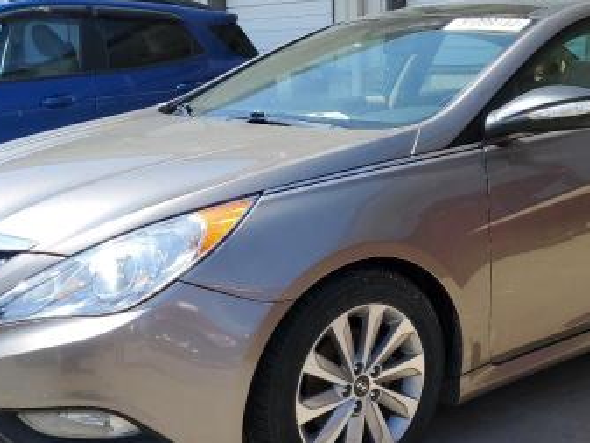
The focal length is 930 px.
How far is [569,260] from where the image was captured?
125 inches

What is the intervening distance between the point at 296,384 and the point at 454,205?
0.76m

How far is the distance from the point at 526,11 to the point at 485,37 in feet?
0.88

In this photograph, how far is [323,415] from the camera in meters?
2.67

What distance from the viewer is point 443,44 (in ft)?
11.4

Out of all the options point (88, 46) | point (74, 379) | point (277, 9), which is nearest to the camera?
point (74, 379)

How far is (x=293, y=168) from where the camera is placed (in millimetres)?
2680

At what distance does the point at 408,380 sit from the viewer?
284 cm

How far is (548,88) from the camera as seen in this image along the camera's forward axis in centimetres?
301

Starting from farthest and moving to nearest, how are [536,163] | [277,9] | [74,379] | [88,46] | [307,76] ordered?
1. [277,9]
2. [88,46]
3. [307,76]
4. [536,163]
5. [74,379]

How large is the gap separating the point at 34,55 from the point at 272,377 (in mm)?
4370

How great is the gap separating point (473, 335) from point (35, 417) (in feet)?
4.42

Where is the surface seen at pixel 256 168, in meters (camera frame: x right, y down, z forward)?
(-0.11, -0.15, 2.69)

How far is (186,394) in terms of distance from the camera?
2.41m

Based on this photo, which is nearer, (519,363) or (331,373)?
(331,373)

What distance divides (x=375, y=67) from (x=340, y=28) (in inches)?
27.7

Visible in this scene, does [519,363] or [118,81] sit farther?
[118,81]

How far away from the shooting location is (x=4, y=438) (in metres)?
2.52

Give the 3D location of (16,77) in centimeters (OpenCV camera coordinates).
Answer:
(-177, -91, 617)

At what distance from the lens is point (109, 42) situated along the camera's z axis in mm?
6541

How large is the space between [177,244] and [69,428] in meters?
0.56

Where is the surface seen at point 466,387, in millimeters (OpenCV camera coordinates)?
(563, 546, 3002)

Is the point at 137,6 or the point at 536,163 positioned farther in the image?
the point at 137,6
